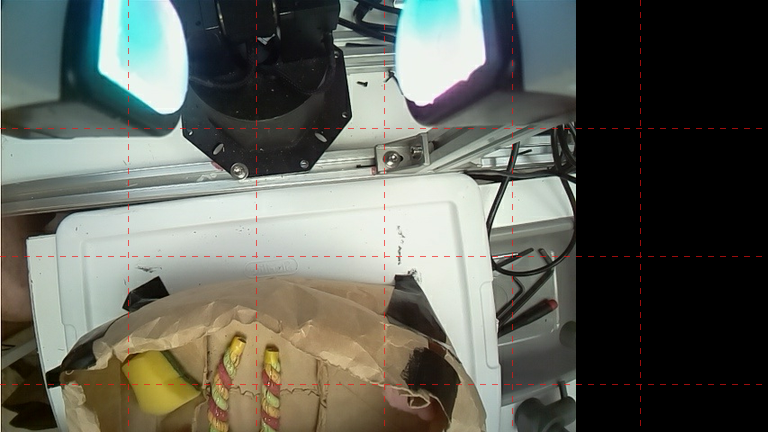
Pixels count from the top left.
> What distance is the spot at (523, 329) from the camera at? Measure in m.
0.309
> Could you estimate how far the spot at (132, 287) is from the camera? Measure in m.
0.279
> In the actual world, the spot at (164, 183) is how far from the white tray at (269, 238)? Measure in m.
0.113
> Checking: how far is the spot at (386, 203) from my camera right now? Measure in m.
0.280
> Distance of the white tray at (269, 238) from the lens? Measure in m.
0.280
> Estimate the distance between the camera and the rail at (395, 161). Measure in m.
0.274
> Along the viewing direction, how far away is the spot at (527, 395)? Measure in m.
0.285
